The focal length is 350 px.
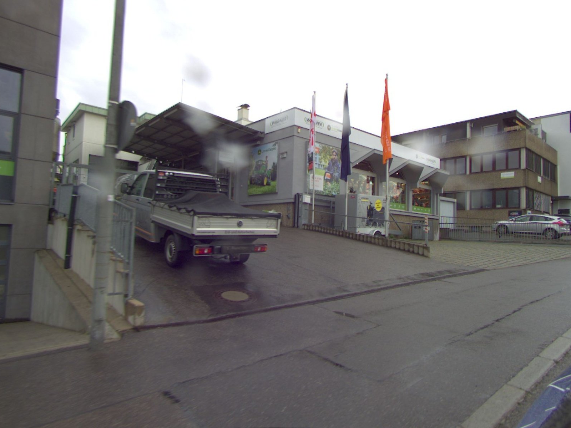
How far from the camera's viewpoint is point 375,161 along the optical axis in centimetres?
2165

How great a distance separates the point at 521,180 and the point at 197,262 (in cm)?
3140

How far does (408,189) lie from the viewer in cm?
2450

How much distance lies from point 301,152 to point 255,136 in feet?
10.2

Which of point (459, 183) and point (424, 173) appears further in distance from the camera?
point (459, 183)

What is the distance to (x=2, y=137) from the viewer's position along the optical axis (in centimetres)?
932

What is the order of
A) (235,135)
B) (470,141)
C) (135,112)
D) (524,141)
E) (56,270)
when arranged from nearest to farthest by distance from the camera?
(135,112)
(56,270)
(235,135)
(524,141)
(470,141)

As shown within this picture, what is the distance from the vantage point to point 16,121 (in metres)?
9.49

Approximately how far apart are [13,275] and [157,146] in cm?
1595

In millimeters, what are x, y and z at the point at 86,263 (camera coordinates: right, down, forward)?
(-3792, 904, 6641)

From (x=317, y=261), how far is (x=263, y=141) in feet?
36.9

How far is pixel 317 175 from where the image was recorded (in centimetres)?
1798

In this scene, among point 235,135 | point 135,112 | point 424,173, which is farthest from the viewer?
point 424,173

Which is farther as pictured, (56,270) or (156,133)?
(156,133)

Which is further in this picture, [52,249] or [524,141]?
[524,141]

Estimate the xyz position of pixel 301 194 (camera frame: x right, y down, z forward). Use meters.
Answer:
(0.73, -0.91, 16.92)

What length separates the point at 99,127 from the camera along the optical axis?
31897 millimetres

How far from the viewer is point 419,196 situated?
91.7 feet

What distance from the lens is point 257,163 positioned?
19.1m

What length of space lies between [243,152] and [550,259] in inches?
586

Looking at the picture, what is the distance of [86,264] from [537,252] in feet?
52.7

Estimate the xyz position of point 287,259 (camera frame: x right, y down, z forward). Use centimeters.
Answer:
(3, 112, 911)

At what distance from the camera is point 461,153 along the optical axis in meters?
33.8
